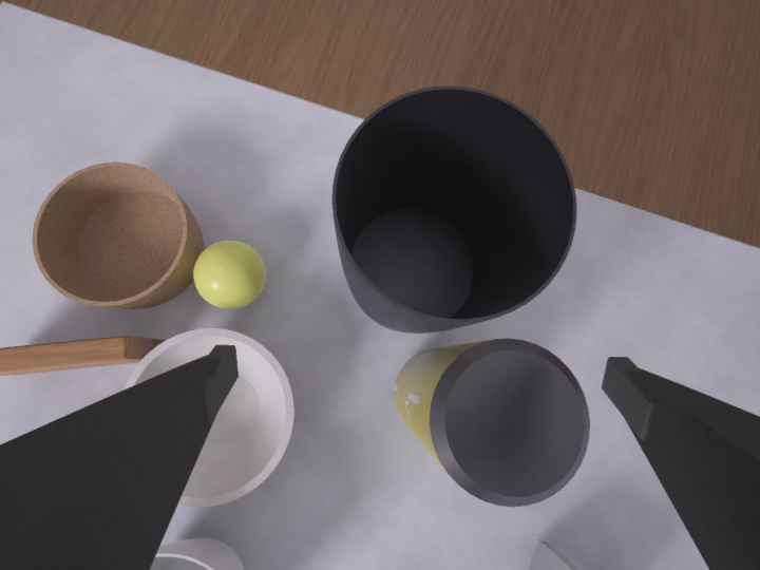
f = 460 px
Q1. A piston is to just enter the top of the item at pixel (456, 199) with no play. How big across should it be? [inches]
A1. 3.3 inches.

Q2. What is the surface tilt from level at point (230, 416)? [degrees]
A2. 0 degrees.

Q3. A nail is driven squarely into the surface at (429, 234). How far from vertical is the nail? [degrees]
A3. 0 degrees.

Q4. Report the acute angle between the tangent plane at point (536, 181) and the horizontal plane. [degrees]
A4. 89 degrees.

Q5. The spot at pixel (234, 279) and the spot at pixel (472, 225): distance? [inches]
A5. 5.4 inches.

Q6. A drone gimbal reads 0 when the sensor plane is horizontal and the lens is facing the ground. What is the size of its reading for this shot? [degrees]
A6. 10 degrees.

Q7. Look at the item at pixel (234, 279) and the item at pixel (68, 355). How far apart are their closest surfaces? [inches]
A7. 1.4 inches.

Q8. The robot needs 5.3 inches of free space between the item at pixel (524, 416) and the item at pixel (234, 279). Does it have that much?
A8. No.

